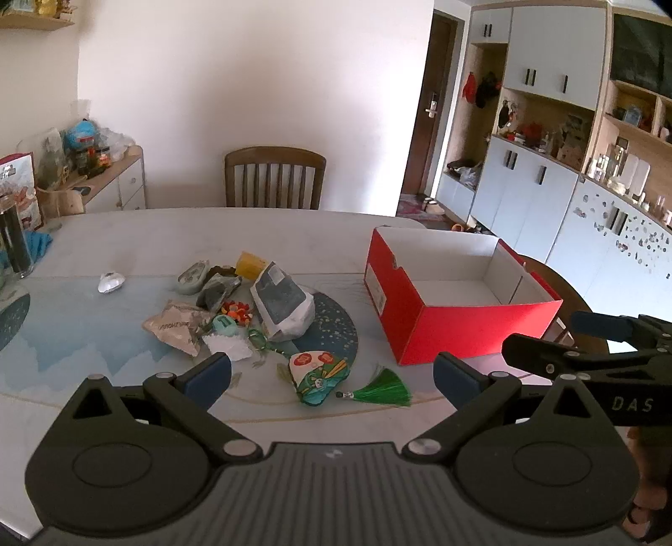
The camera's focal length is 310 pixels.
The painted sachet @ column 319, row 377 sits 13.3 inches from the camera.
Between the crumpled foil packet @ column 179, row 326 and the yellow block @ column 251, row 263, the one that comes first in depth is the crumpled foil packet.
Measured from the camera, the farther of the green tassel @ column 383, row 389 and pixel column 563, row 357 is the green tassel @ column 383, row 389.
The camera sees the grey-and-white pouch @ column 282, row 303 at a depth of 17.0 inches.
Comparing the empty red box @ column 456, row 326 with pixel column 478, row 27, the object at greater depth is pixel column 478, row 27.
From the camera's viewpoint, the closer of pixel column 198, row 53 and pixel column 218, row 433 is pixel column 218, row 433.
